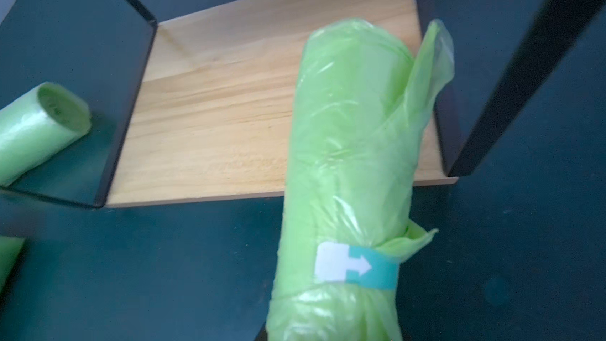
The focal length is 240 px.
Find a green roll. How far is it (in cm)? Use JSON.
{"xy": [367, 90], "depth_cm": 8.8}
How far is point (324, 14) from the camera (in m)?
0.220
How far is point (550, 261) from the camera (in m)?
0.131
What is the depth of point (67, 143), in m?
0.263
